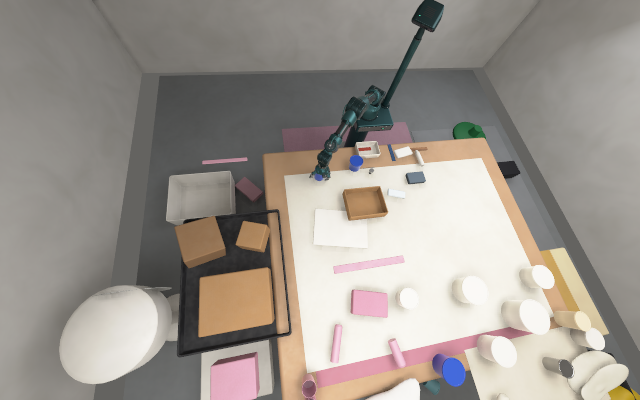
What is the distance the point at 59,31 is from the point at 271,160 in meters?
1.872

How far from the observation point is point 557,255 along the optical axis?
7.186 ft

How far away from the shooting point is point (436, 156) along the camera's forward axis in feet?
6.426

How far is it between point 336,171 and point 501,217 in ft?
4.395

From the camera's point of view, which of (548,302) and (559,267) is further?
(559,267)

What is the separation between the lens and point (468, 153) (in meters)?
2.009

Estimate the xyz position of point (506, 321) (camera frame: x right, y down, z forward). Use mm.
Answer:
(1215, 791, 1503)

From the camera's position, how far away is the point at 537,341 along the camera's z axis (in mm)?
1497

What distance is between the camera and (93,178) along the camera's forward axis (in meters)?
1.914

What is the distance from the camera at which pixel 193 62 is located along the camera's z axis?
110.24 inches

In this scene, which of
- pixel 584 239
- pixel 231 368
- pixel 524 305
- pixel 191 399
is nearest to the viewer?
pixel 231 368

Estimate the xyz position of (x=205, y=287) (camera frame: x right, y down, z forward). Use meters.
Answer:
(-0.631, 0.482, 1.271)

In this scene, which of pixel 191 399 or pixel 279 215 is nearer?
pixel 279 215

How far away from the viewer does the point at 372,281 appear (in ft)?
4.976

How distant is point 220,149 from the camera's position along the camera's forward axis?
2.561 m

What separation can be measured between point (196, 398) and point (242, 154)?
217.9cm

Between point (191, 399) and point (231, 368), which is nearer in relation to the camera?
point (231, 368)

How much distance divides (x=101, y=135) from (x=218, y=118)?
106.8 cm

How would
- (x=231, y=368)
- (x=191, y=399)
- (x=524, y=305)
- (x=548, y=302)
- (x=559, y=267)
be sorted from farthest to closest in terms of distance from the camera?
(x=559, y=267) → (x=191, y=399) → (x=548, y=302) → (x=524, y=305) → (x=231, y=368)

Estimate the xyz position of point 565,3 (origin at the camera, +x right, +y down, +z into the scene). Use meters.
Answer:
(2.696, -2.158, 2.533)

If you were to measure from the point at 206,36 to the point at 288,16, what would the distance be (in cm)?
93.4

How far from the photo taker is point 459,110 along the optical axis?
3193mm

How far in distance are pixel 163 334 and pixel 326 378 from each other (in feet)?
3.155
